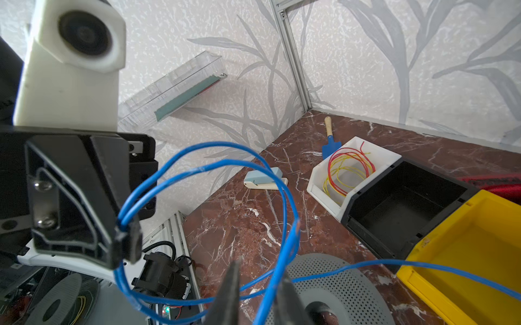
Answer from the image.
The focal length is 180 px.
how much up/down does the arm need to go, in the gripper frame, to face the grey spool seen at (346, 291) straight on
In the gripper's frame, the grey spool seen at (346, 291) sits relative to its pointing line, up or down, at 21.4cm down.
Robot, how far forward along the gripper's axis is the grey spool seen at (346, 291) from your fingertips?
Only counting the approach direction, the grey spool seen at (346, 291) is forward of the fingertip plane by 11.1cm.
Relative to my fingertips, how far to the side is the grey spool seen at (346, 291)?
The left-right offset of the grey spool seen at (346, 291) with respect to the end effector is 15.0cm to the right.
